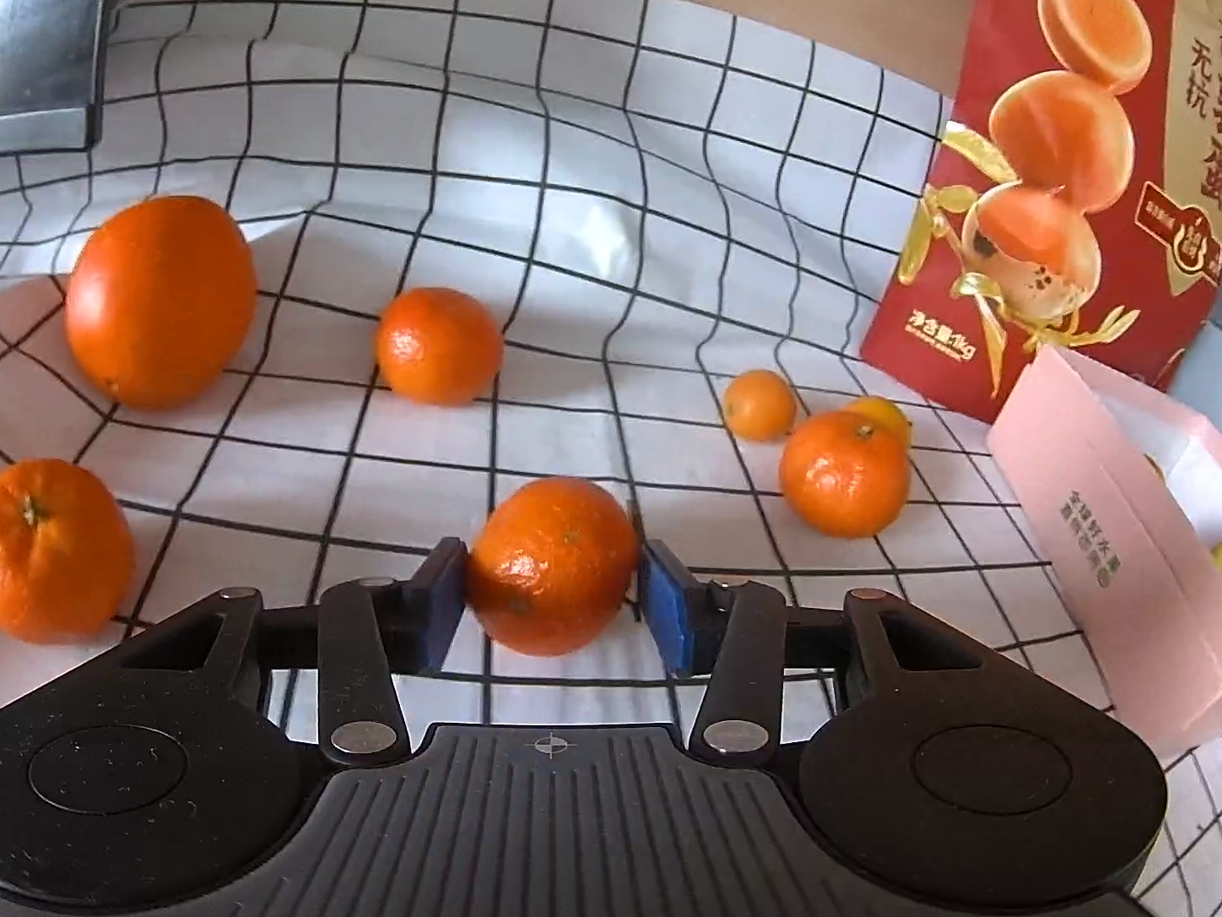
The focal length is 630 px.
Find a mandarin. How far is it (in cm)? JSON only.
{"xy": [554, 558], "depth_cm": 12.7}
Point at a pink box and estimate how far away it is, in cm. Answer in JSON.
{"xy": [1064, 467], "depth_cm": 21.1}
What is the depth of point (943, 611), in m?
0.18
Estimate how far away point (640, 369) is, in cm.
27.3
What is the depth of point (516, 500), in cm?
13.9
